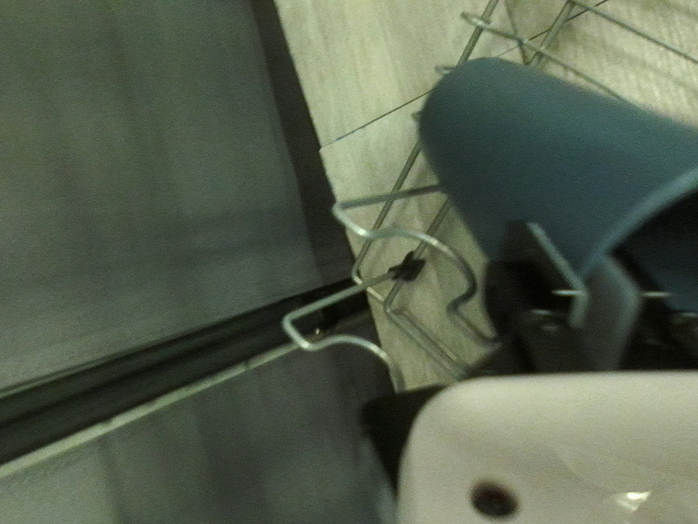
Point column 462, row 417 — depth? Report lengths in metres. 0.076
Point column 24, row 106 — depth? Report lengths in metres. 0.323
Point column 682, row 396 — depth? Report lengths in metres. 0.078
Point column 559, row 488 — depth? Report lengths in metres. 0.066
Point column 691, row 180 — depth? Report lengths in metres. 0.120
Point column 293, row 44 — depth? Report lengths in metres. 0.381
